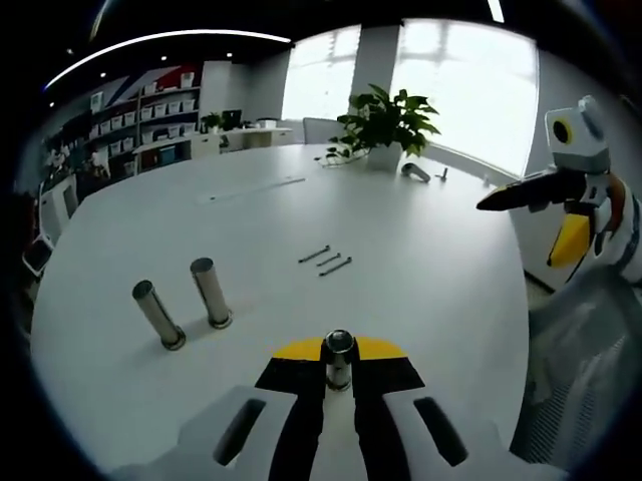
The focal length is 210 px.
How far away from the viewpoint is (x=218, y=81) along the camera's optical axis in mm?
3460

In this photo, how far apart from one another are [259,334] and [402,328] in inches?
5.39

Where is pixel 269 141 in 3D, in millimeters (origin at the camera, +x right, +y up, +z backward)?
(-1032, 1621, -2929)

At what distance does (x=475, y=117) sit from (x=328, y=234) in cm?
247.1

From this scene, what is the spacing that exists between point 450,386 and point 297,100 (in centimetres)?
444.5

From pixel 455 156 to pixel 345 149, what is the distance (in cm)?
195.6

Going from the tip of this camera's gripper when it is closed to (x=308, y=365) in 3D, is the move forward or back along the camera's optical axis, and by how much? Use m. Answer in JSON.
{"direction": "back", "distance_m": 0.033}

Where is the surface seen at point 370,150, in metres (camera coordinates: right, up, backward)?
(0.135, 0.362, -0.750)

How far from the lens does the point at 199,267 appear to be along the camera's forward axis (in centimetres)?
13.5

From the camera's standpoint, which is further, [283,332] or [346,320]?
[346,320]

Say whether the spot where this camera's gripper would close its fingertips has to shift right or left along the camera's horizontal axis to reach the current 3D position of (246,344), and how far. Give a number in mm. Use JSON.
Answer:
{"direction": "left", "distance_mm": 80}

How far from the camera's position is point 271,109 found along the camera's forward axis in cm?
392.3

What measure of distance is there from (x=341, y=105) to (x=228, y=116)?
1936 millimetres

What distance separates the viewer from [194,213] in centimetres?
33.1

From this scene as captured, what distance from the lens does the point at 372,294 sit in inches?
9.06

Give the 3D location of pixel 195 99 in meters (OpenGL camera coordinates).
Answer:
(-3.293, 3.422, -3.269)

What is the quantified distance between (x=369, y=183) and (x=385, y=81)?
2539mm

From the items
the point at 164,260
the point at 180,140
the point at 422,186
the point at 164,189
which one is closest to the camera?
the point at 164,260

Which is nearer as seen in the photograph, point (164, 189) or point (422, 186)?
point (164, 189)

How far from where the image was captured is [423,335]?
0.19m

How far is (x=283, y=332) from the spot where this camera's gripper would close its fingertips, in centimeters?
7.9

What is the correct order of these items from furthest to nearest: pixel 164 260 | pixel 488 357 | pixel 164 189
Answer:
1. pixel 164 189
2. pixel 164 260
3. pixel 488 357

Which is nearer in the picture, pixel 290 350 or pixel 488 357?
pixel 290 350

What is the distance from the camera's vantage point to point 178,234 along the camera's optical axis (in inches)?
10.64

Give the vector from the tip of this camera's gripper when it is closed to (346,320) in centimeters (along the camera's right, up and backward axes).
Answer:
(0.7, -1.4, -8.0)

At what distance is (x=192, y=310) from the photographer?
0.560 ft

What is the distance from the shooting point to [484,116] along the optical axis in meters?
1.57
